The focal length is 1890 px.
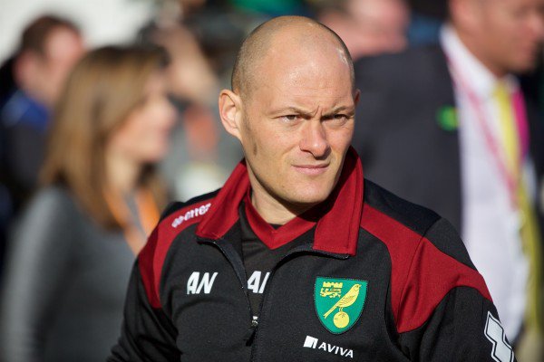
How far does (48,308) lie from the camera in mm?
8164

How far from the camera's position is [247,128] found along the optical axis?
17.4 feet

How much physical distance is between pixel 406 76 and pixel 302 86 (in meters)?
4.61

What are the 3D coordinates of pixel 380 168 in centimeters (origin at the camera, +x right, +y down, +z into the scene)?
(54, -6, 934)

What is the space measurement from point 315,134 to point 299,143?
77mm

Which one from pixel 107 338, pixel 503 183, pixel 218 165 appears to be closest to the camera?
pixel 107 338

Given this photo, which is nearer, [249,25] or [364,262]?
[364,262]

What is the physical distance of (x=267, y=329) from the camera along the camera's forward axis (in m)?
5.05

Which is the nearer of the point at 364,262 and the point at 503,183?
the point at 364,262

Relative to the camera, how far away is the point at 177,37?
1383 cm

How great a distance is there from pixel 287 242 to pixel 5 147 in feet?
25.7

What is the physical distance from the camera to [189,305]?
17.8ft

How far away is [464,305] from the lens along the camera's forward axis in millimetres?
4797

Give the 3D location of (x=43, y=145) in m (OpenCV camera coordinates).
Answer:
(-1.54, -0.24, 12.76)

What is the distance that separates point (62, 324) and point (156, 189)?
1602mm

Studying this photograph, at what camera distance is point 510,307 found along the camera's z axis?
9.21m

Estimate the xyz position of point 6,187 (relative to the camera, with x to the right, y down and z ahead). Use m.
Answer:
(-1.81, 0.05, 12.90)

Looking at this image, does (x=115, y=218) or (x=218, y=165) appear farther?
(x=218, y=165)

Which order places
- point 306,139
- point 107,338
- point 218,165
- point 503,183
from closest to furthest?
point 306,139 < point 107,338 < point 503,183 < point 218,165

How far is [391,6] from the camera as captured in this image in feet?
42.3

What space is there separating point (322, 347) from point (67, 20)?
31.1 ft

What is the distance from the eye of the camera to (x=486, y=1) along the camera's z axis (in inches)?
400

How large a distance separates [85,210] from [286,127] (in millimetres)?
3474
